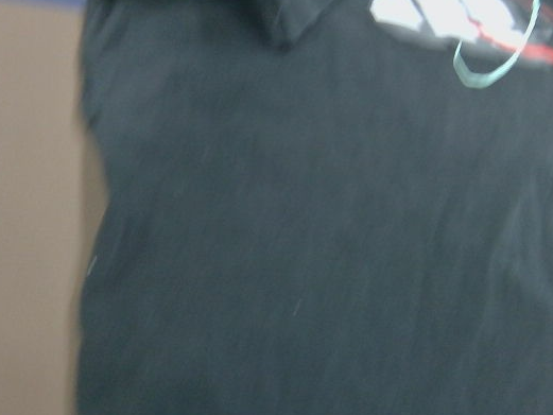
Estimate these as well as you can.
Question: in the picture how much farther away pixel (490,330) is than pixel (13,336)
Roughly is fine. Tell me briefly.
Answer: My estimate is 3 in.

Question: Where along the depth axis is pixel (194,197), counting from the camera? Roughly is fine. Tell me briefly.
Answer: It's 10 in away.

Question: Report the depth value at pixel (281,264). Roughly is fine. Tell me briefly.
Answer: Pixel (281,264) sits about 11 in away.

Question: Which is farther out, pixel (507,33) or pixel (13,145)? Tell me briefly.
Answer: I think pixel (507,33).

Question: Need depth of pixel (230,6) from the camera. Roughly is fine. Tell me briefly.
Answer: Close to 13 in.

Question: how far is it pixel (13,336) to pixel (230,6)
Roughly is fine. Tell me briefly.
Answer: ~9 in

